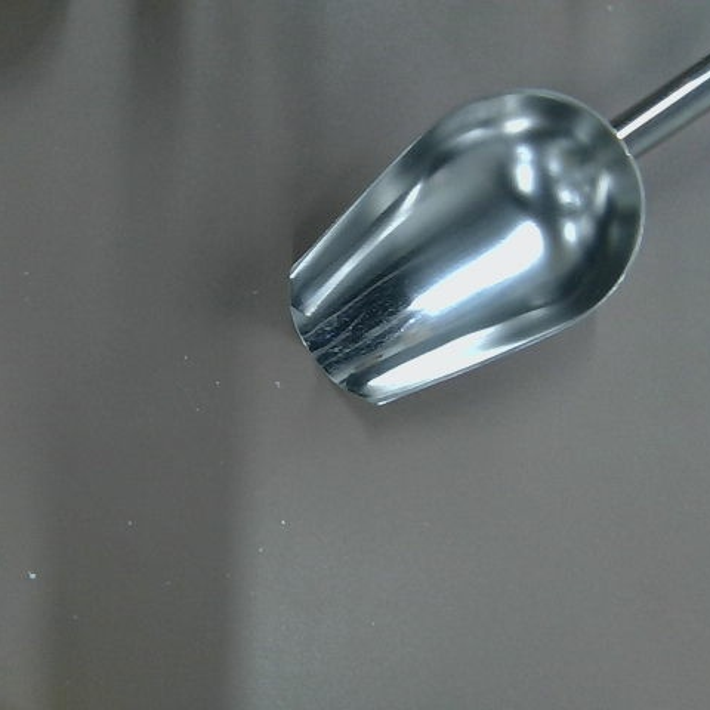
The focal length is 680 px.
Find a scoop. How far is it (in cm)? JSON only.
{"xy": [499, 230], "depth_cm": 28.6}
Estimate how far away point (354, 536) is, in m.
0.311
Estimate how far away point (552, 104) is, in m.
0.267
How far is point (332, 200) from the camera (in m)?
0.312
